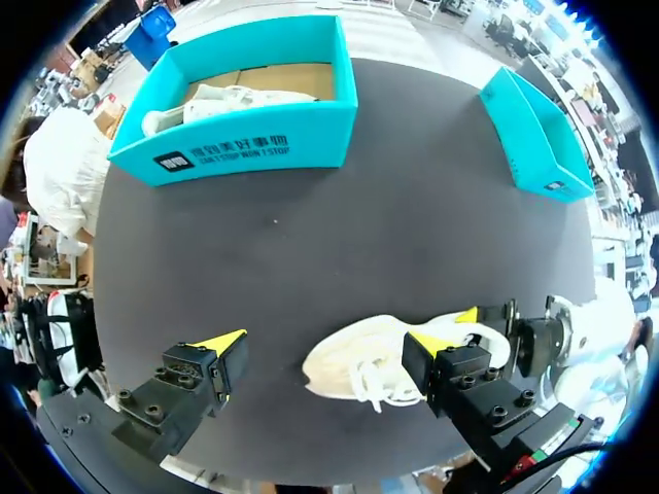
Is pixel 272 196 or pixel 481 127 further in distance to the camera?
pixel 481 127

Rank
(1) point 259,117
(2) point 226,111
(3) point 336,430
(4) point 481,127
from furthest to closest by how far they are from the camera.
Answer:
(4) point 481,127 → (3) point 336,430 → (2) point 226,111 → (1) point 259,117

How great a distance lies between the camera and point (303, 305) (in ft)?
0.995

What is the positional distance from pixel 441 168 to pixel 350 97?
234mm

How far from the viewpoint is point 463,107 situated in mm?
361

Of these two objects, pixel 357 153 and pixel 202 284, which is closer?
pixel 202 284

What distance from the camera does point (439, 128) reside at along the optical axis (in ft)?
1.139

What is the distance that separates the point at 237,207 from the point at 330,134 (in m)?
0.178

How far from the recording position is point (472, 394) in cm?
4.6

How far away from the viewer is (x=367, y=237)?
0.317 meters

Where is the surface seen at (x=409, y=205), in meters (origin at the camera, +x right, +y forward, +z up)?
(0.130, 0.325, 0.075)

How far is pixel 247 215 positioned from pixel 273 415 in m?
0.331

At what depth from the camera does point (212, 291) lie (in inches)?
11.78

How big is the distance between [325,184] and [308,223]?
2.65 inches

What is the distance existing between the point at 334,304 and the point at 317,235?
102mm

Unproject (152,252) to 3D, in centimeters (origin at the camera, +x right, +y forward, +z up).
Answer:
(-31.5, 30.0, -0.1)

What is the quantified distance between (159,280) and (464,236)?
0.540m

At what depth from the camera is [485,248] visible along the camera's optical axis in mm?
325

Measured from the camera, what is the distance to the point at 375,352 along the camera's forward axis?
0.233 metres

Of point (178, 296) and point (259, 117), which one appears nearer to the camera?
point (259, 117)

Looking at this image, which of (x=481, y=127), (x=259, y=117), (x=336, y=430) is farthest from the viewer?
(x=481, y=127)

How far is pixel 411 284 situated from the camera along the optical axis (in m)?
0.312

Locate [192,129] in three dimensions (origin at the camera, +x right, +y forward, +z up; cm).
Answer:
(-15.8, 18.8, 14.4)
